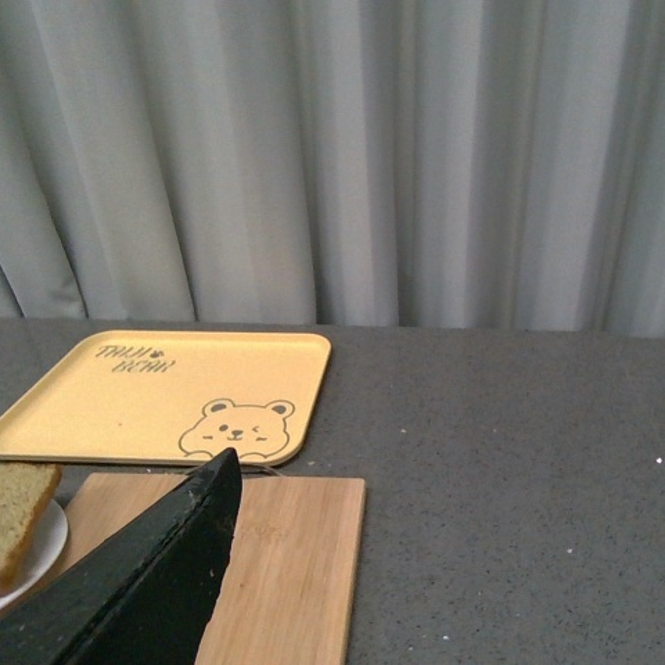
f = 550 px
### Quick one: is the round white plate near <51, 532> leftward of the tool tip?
yes

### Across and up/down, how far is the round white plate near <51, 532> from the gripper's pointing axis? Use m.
left: 0.277; down: 0.260

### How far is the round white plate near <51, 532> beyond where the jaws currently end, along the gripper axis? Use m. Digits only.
0.205

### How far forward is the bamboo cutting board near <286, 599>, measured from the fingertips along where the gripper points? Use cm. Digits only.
15.4

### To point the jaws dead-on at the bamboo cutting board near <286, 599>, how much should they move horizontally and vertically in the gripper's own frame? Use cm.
left: 9.2; down: 26.3

